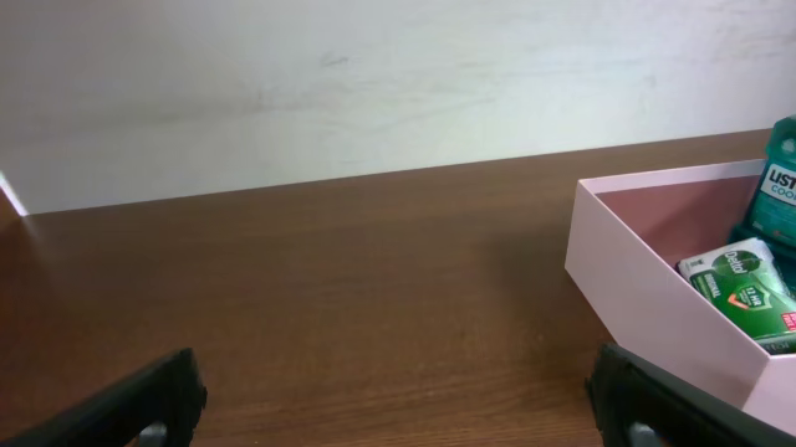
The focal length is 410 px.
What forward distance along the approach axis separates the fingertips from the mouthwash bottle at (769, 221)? about 0.227 meters
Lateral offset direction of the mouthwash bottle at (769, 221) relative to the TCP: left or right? right
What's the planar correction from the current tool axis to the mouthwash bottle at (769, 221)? right by 0.305 meters; down by 0.071 meters
